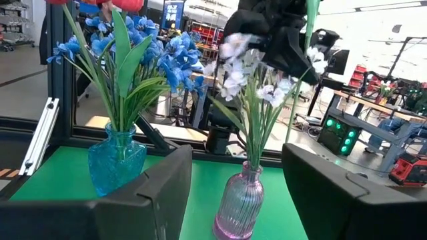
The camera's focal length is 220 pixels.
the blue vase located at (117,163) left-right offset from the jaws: left by 156mm
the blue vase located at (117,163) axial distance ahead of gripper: 185mm
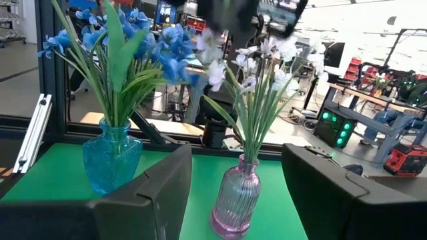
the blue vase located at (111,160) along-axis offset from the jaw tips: 185mm
